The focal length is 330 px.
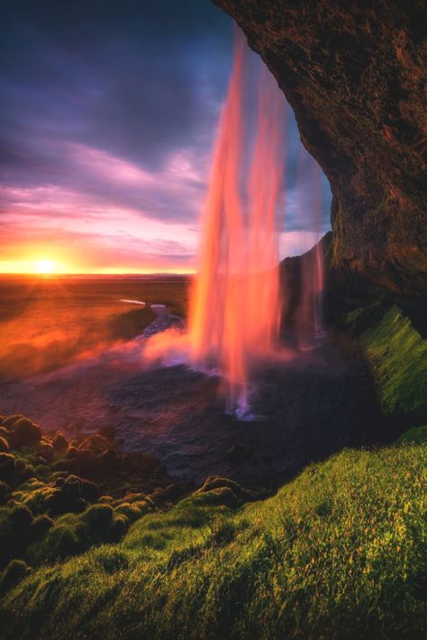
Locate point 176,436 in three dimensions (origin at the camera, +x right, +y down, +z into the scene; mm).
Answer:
(-1695, 5270, 14773)

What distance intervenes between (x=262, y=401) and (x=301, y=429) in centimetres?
326

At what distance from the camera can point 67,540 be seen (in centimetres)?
738

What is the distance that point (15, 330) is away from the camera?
1353 inches

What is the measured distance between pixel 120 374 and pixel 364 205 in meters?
23.0

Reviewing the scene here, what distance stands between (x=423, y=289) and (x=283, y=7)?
2168 cm

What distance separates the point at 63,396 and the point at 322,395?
14.9 meters

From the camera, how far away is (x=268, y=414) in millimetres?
16562

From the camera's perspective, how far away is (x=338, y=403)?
17.2 metres

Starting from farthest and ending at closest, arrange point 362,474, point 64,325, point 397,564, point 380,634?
point 64,325 > point 362,474 > point 397,564 > point 380,634

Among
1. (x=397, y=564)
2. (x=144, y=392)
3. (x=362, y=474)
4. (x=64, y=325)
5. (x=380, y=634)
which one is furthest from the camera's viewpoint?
(x=64, y=325)

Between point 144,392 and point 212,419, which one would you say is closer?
point 212,419

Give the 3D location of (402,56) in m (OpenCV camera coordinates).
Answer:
(5.70, -7.97, 9.84)

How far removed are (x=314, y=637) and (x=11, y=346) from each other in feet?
99.5

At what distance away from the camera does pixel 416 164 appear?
14703 millimetres

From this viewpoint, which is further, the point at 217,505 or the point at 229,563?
the point at 217,505

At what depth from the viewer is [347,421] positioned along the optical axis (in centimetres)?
1536

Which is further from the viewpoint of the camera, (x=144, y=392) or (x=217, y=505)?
(x=144, y=392)

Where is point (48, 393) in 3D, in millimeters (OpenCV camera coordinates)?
(-9775, 4368, 19266)

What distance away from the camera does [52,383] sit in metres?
20.8

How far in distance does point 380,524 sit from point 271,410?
11339 millimetres

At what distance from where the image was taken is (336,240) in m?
35.4

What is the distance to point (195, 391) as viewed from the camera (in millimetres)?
19469
